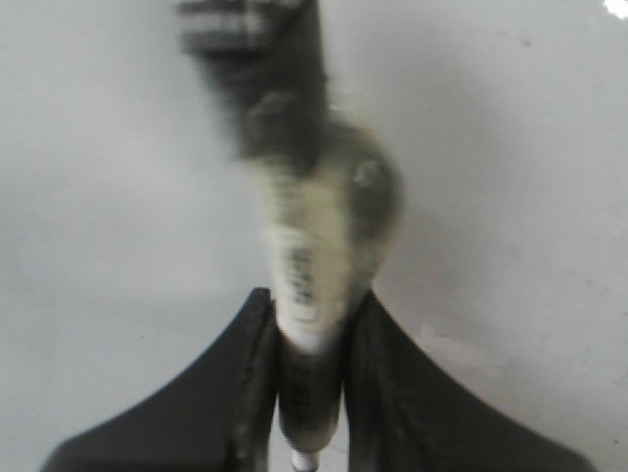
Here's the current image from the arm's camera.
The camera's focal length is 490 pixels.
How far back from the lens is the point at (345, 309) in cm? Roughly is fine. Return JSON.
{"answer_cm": 10}
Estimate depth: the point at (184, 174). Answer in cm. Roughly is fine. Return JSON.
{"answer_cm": 11}
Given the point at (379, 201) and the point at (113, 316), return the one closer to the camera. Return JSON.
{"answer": "point at (379, 201)"}
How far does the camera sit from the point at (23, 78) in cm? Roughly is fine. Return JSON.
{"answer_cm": 11}
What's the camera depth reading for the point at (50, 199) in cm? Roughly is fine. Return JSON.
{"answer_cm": 12}
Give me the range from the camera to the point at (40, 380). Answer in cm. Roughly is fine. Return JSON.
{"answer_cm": 16}
